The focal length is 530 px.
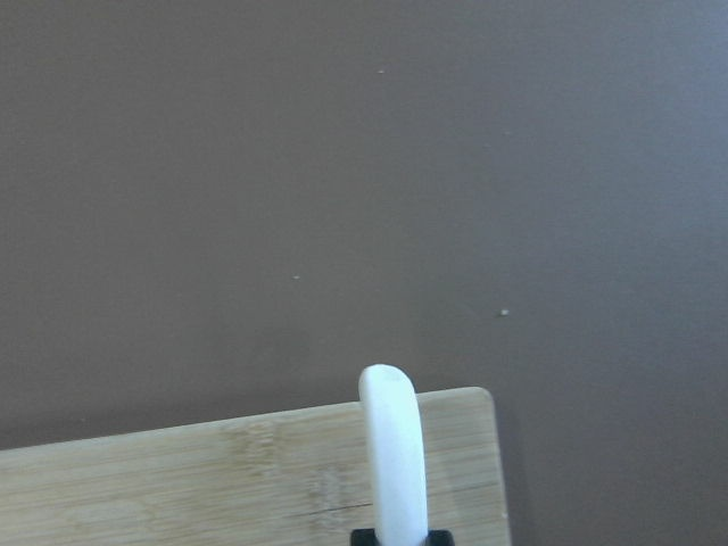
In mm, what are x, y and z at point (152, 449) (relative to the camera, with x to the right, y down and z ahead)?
(-73, 60, 182)

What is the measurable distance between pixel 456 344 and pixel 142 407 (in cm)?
12.2

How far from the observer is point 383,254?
0.214m

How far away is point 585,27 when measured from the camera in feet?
0.773

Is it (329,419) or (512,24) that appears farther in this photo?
(512,24)

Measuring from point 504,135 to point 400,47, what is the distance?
0.191 ft

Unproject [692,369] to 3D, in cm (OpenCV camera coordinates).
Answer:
(13.7, 3.9, 22.1)

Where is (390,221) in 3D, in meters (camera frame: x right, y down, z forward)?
(0.011, -0.022, 0.216)

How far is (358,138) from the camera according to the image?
219 mm

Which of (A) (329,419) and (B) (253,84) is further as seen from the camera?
(B) (253,84)

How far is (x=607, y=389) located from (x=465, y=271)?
2.97 inches

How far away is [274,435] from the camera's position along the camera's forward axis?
0.187 metres

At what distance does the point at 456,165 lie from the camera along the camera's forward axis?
22.2cm

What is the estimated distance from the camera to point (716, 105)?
0.237 metres

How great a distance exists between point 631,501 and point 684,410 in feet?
0.142

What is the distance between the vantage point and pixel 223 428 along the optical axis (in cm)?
18.6

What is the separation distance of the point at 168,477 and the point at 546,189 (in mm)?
184

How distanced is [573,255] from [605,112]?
6.6 cm

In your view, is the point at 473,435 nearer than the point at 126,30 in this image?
Yes

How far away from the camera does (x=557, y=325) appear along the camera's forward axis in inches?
8.55

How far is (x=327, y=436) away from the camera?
0.189 metres
